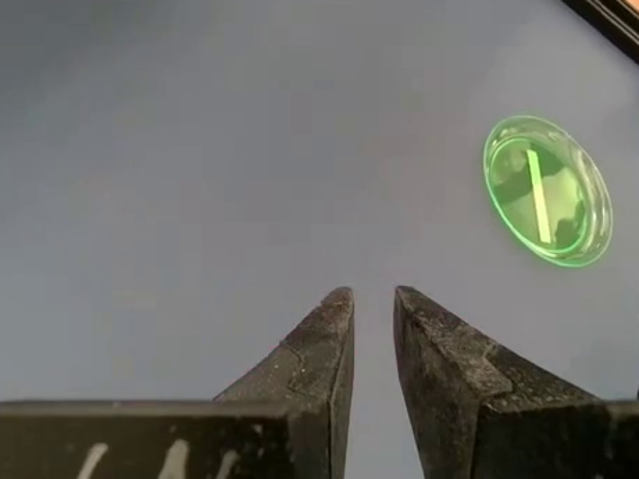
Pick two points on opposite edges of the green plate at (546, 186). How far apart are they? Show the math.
Actual size: about 15.5 cm
Opposite edges: (491, 134), (606, 249)
Size in the image = sqrt((606 - 491)^2 + (249 - 134)^2) = 163 px
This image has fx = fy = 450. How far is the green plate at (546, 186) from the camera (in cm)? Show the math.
Depth = focal length * actual size / size in the image = 450 * 15.5 / 163 = 42.8 cm
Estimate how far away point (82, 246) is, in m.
0.26
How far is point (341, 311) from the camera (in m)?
0.09
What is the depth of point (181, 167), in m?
0.30
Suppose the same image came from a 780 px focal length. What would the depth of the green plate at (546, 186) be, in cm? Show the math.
Depth = focal length * actual size / size in the image = 780 * 15.5 / 163 = 74.2 cm
